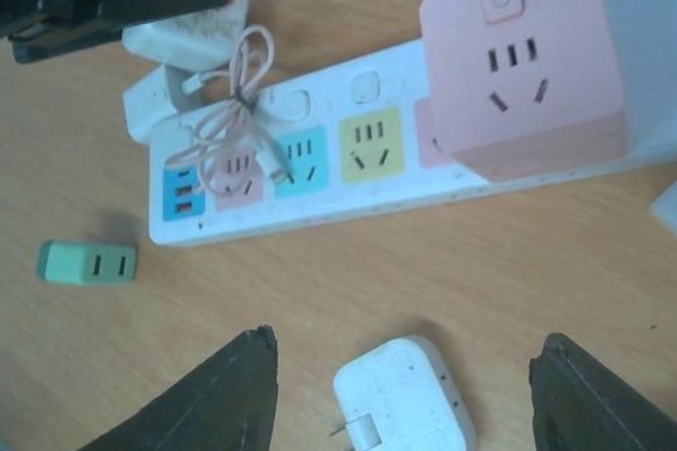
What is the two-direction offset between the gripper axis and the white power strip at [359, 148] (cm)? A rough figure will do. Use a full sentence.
The alignment correction needed for the white power strip at [359, 148] in the end effector's frame is 2 cm to the left and 2 cm down.
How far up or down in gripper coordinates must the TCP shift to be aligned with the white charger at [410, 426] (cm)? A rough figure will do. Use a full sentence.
The up/down move of the end effector in its own frame that lines it up with the white charger at [410, 426] is 13 cm down.
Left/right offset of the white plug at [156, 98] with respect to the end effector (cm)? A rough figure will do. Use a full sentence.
The lateral shift required before the jaws line up with the white plug at [156, 98] is 16 cm to the left.
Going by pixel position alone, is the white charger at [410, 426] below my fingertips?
Yes.
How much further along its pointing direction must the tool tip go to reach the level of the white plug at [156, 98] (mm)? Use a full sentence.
The forward distance from the fingertips along the gripper's pointing direction to the white plug at [156, 98] is 240 mm.
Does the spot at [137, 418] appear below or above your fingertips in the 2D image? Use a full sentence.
In the 2D image, the spot at [137, 418] is below the fingertips.
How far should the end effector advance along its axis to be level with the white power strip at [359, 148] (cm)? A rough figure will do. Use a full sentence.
Counting only the direction the gripper points, the white power strip at [359, 148] is ahead of the jaw tips by 16 cm.
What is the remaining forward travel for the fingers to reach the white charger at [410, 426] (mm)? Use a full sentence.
Ignoring sideways offset, the white charger at [410, 426] is ahead of the fingertips along the gripper's axis by 84 mm.
